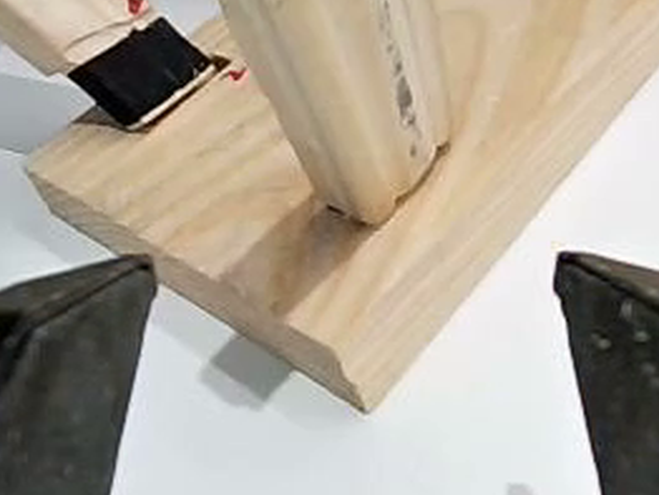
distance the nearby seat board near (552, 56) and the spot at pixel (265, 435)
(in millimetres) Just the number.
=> 124
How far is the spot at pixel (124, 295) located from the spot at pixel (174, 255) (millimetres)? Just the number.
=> 101
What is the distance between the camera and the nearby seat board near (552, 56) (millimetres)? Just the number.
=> 204
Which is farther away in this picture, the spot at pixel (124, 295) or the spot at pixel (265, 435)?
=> spot at pixel (265, 435)
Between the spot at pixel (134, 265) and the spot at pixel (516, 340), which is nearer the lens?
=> spot at pixel (134, 265)
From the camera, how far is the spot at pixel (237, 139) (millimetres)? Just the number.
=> 218
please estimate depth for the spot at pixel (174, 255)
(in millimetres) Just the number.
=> 194
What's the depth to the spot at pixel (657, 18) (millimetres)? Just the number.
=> 215
